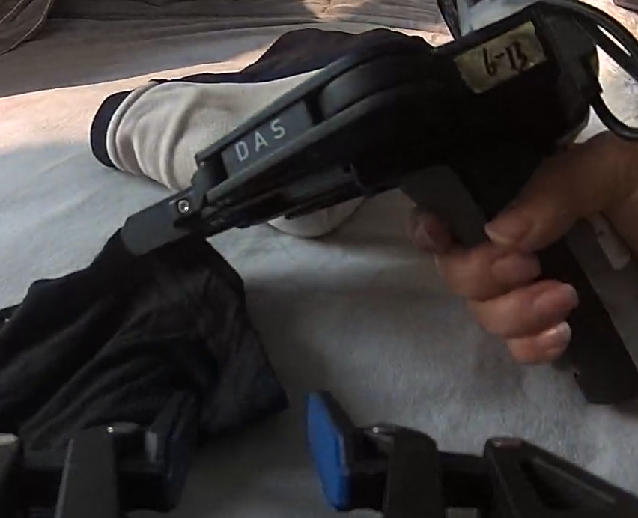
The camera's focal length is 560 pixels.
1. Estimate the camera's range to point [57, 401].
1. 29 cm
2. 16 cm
2. 16 cm
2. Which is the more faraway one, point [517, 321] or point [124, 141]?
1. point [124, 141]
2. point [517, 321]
1. point [124, 141]
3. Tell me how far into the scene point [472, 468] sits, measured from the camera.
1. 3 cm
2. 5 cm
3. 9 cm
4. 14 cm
3. 9 cm
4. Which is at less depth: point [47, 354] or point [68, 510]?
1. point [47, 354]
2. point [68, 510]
2. point [68, 510]
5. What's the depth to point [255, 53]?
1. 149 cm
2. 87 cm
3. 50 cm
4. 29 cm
3. 50 cm
